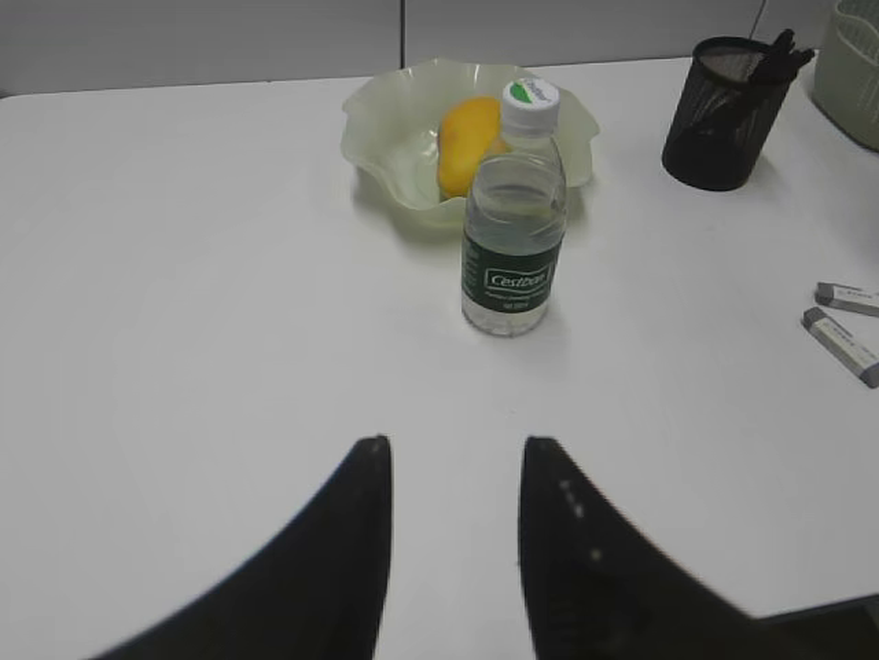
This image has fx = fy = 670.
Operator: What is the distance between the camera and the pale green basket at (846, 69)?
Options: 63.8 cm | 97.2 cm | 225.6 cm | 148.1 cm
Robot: 63.8 cm
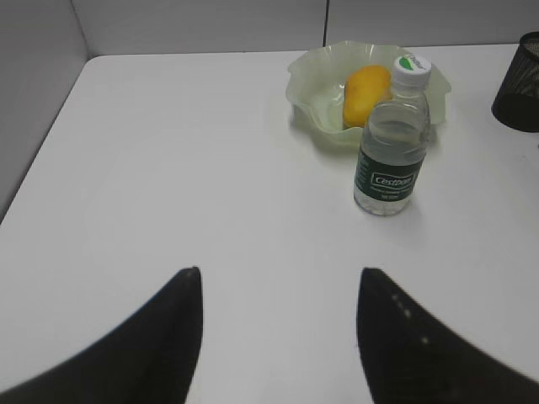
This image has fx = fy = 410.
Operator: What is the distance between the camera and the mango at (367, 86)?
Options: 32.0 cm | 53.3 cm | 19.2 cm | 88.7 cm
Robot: 53.3 cm
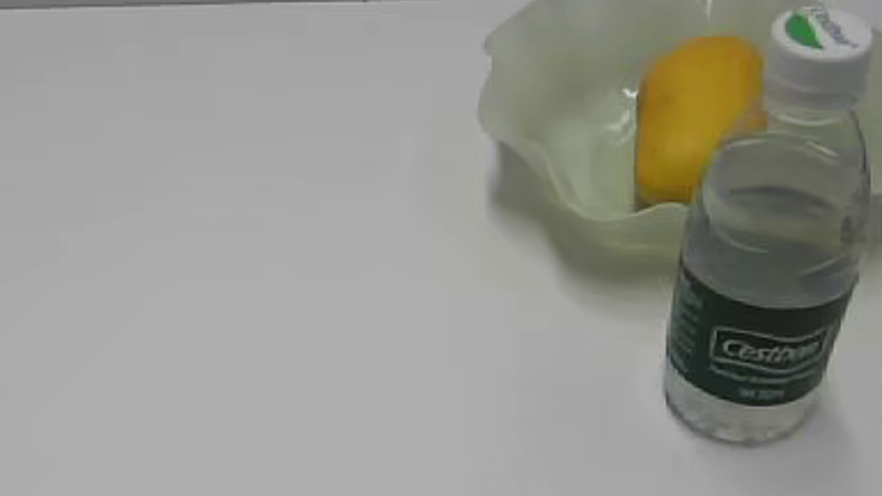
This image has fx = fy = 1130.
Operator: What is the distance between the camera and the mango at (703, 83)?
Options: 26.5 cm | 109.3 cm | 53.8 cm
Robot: 53.8 cm
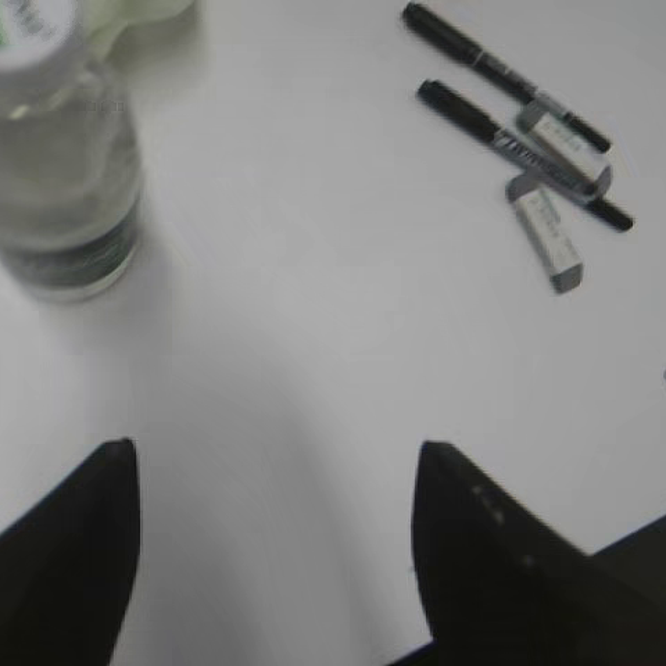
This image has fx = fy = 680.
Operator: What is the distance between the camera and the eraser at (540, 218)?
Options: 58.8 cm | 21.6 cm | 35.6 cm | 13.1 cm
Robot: 35.6 cm
